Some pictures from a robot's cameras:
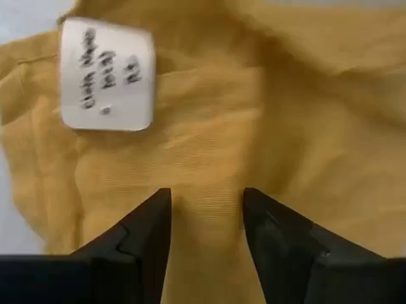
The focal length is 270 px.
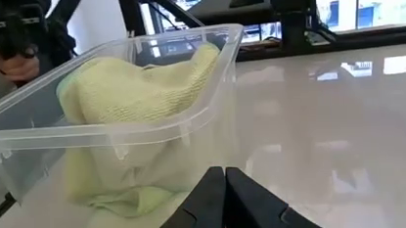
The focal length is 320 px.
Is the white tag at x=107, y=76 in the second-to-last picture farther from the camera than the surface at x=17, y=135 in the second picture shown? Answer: No.
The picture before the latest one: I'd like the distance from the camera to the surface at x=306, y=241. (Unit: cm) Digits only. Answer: 6.5
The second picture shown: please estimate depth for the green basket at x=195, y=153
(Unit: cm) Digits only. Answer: 22.8
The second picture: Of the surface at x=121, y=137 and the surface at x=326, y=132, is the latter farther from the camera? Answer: Yes.
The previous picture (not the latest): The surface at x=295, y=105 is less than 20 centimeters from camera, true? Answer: Yes.
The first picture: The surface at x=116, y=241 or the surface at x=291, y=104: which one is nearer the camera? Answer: surface at x=116, y=241
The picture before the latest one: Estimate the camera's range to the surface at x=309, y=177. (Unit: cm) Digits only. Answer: 13.6
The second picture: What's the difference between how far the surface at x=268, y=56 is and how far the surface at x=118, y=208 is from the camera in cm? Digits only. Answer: 44.7
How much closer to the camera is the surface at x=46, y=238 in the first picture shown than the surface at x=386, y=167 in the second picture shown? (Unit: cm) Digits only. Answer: 20.5
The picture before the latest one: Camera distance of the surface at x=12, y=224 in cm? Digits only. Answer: 12.9
